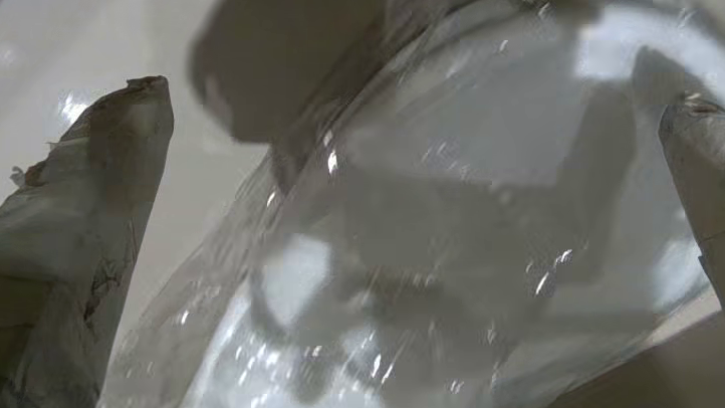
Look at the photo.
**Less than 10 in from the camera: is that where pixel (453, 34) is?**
Yes.

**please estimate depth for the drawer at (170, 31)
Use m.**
0.16

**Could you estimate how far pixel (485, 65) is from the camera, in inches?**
6

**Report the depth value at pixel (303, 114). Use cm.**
18

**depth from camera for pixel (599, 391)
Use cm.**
22

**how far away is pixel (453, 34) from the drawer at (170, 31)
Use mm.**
72

